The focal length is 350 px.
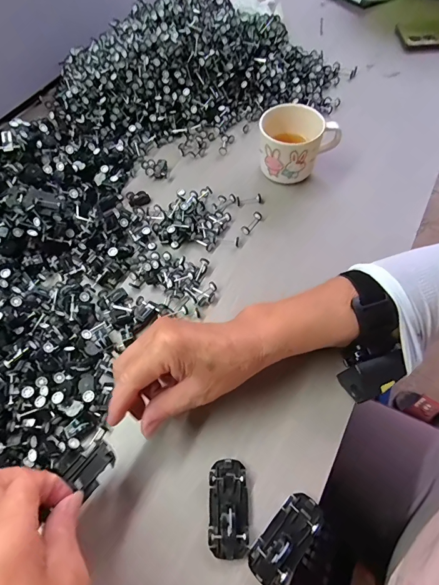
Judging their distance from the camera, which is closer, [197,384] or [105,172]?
[197,384]

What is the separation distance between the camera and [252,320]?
0.291 meters

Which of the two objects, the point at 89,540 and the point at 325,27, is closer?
the point at 89,540

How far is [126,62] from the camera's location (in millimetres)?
456

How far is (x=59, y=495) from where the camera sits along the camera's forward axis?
0.237 m

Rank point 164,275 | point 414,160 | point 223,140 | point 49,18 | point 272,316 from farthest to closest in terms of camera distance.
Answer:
1. point 49,18
2. point 414,160
3. point 223,140
4. point 164,275
5. point 272,316

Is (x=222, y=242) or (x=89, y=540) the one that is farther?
(x=222, y=242)

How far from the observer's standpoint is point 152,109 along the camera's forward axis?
48.5 cm

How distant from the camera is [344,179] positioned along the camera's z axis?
0.439 metres

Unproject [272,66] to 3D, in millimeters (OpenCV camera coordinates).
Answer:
(75, -317, 495)

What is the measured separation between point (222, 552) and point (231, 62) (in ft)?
1.822

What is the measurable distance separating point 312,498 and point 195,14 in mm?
589

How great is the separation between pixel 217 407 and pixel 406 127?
2.080 ft

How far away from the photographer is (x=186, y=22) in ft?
1.544

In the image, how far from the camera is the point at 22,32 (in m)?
1.007

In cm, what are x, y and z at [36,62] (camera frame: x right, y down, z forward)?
(-54.9, -69.2, 106.1)

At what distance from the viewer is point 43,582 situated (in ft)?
0.609

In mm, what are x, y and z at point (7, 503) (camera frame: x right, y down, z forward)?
(-125, 124, 208)

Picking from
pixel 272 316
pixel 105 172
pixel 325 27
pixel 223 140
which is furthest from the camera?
pixel 325 27

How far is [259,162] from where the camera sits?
45.4cm

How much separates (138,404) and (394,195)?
14.55 inches

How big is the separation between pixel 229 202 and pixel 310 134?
0.416 ft

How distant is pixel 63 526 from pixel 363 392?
23.5 cm
